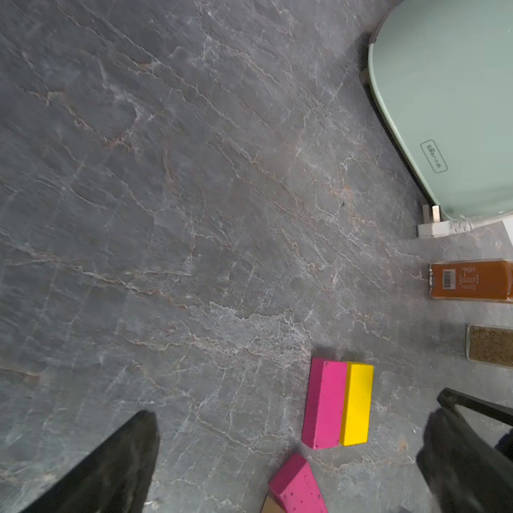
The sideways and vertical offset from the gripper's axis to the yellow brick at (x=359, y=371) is 0.060m to the right and 0.104m down.
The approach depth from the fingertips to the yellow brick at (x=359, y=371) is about 0.118m.
